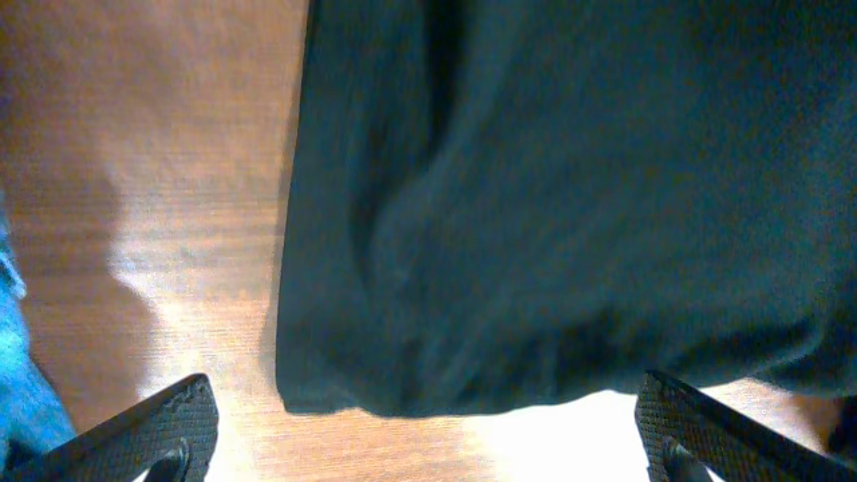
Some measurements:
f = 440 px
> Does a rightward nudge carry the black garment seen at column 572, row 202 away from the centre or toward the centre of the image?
Away from the centre.
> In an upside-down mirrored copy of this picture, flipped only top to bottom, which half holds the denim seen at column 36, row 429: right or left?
Left.
